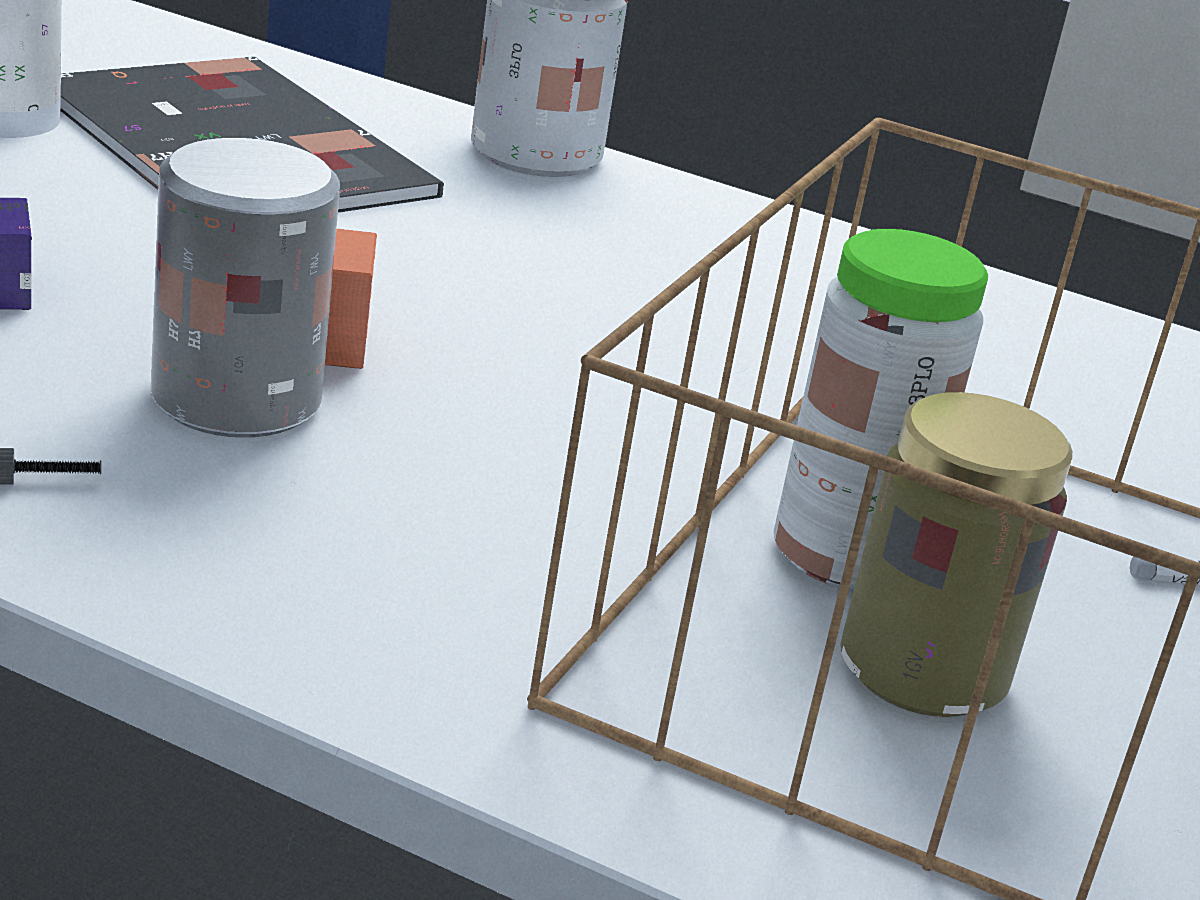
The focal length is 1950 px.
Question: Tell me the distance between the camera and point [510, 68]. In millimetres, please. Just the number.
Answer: 1117

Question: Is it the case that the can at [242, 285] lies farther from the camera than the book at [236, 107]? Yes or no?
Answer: no

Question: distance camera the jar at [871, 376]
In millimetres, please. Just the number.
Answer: 745

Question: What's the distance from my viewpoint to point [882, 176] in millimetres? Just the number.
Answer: 3830

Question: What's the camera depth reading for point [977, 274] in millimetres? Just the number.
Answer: 745

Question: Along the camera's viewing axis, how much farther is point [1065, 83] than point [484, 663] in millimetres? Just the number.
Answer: 3036

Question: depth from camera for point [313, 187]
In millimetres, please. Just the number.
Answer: 797

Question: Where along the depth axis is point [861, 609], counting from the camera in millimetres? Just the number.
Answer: 724

